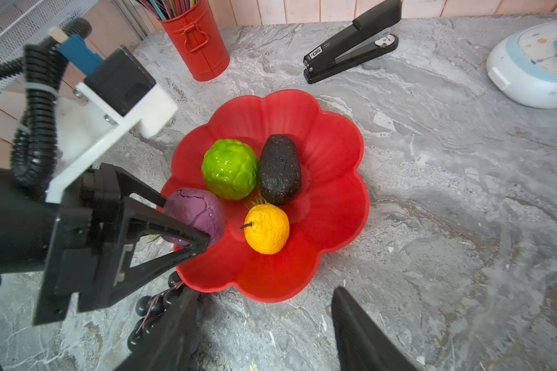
To reach the green ball, does the red fruit bowl at [328, 212] need to go left or right, judging by the image?
=> Left.
Considering the location of the red fruit bowl at [328, 212], what displacement along the camera's left/right, up/down and forward/back would the small yellow fruit at [266, 226] need to reach it? Round it.
=> Right: 7 cm, up: 1 cm, forward: 2 cm.
In the frame, is the dark avocado right or left of the jaws?
=> Right.
Moving the gripper 20 cm ahead, are its fingertips carried past the green ball?
=> Yes.
To land on the green ball, should the small yellow fruit at [266, 226] move up or down on screen?
=> Up.
